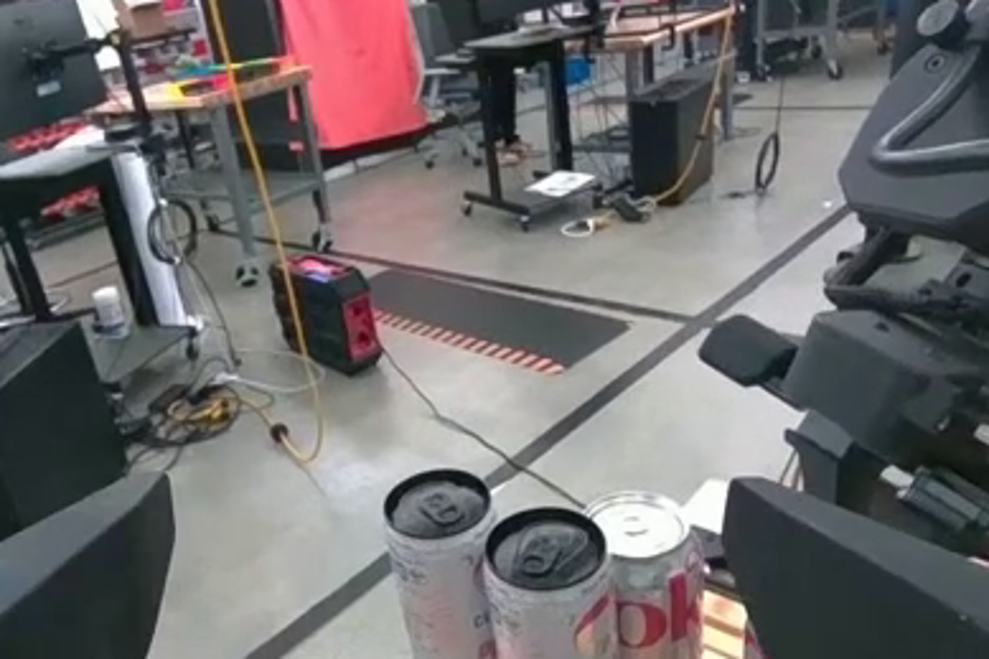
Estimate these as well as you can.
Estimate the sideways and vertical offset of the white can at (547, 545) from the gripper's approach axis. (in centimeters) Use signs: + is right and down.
6.6, 14.6
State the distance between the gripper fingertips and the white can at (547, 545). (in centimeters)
27.5
